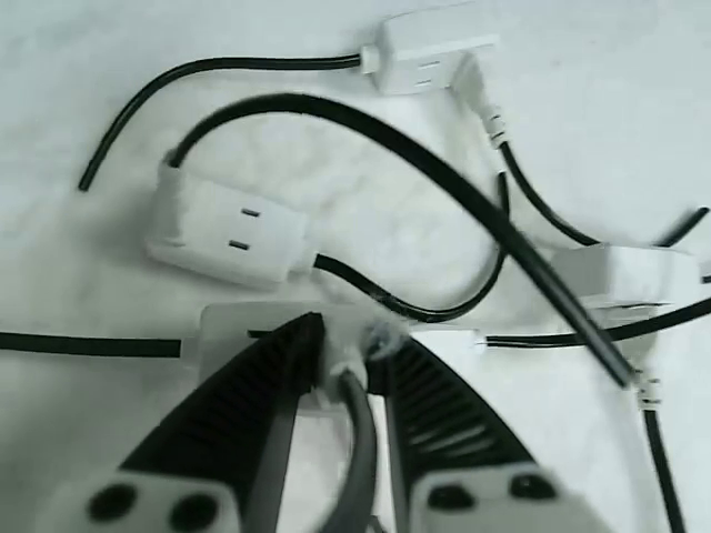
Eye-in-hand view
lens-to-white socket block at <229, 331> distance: 0.145 metres
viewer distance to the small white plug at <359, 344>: 0.124 metres
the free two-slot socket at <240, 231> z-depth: 0.167 metres
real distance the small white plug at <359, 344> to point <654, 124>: 0.202 metres
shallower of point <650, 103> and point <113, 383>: point <113, 383>
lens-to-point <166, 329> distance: 0.170 metres
